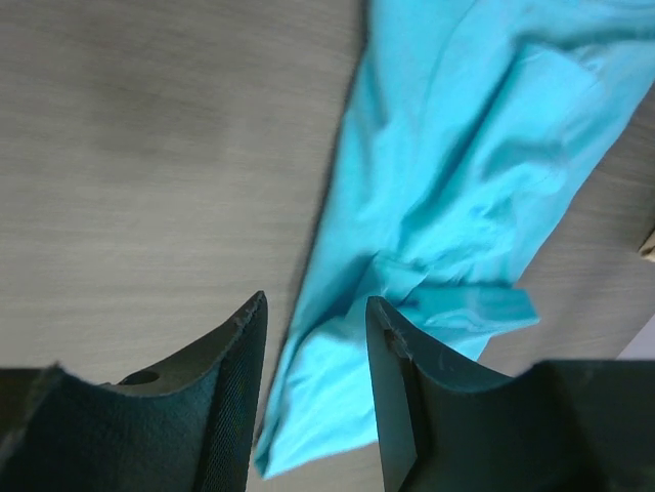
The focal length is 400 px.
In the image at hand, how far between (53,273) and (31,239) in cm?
2.0

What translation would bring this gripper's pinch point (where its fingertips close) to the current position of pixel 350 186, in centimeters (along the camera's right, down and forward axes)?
(1.5, -5.2, 6.9)

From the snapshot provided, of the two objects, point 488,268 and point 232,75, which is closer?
point 232,75

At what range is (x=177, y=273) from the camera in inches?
8.46

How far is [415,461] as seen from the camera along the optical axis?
70 mm

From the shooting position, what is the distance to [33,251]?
178mm

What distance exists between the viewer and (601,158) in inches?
11.78

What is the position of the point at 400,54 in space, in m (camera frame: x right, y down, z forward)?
(0.034, -0.092, 0.190)

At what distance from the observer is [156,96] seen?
0.166 m

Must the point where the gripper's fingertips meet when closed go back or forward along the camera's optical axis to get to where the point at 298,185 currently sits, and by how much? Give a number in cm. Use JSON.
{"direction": "forward", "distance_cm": 6.8}

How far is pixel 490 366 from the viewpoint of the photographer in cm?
44.8

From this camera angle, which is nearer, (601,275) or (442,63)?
(442,63)

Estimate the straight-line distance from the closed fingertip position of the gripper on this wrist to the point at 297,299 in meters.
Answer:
0.116

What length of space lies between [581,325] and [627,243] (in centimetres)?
12.5

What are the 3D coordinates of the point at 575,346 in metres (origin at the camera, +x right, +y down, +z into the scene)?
(0.330, 0.132, 0.532)

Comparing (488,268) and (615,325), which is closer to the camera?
(488,268)

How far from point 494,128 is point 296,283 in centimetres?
14.8

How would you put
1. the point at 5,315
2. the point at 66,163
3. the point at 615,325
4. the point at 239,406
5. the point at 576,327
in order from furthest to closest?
the point at 615,325
the point at 576,327
the point at 5,315
the point at 66,163
the point at 239,406

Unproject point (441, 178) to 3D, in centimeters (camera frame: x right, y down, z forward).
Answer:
(6.8, -4.2, 24.1)

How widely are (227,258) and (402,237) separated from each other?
10.8cm

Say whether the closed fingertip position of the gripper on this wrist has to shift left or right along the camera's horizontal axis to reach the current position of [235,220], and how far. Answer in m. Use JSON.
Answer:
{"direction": "left", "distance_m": 0.046}

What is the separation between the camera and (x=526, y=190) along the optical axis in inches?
10.29

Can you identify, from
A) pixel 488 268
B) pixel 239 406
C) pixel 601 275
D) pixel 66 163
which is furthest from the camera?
pixel 601 275

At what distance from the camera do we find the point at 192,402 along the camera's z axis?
58mm

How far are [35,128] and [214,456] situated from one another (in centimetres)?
15.1

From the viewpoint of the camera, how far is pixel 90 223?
0.597 ft

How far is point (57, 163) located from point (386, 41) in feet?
0.498
